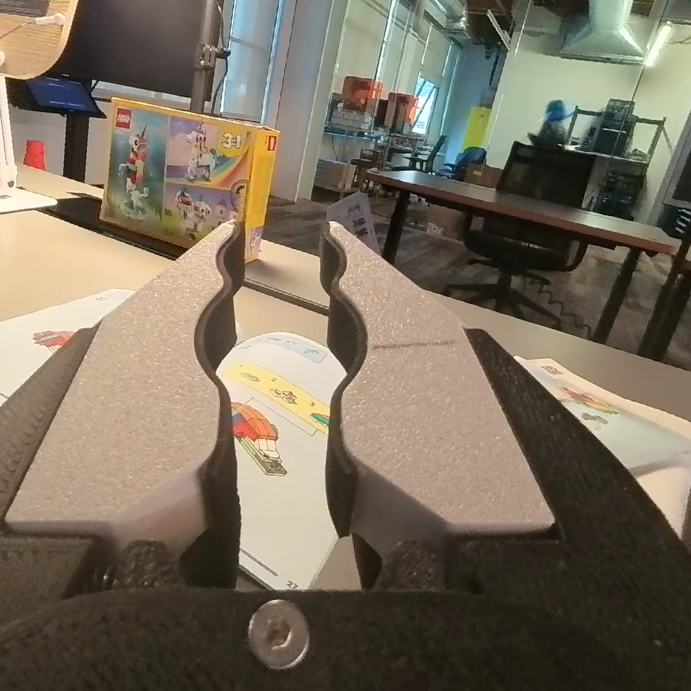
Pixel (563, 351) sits 50.2 cm from the camera.
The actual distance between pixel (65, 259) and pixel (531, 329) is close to 45.1 cm.
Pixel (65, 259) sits 44.0 cm from the camera.
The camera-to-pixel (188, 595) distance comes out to 5.6 cm.
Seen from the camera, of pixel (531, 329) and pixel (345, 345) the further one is pixel (531, 329).
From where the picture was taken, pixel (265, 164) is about 51.3 cm away.
